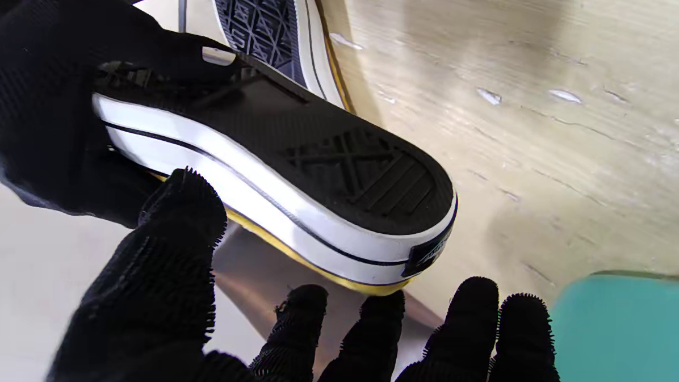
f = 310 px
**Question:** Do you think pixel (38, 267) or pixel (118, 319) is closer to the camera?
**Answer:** Pixel (118, 319).

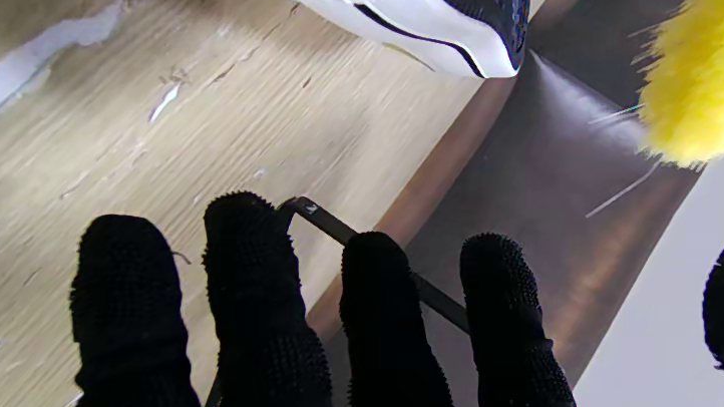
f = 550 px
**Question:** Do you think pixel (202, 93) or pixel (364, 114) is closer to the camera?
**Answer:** Pixel (202, 93).

